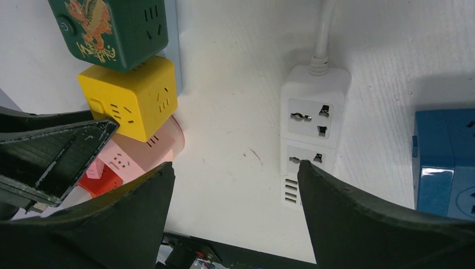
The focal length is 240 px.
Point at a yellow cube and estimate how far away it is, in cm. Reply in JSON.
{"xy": [131, 96], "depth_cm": 19.3}
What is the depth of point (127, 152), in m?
0.263
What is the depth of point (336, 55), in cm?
18.3
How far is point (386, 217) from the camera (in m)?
0.066
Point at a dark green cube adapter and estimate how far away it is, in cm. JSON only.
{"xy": [114, 32], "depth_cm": 16.2}
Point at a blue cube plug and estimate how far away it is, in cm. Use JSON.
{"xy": [444, 129], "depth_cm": 15.3}
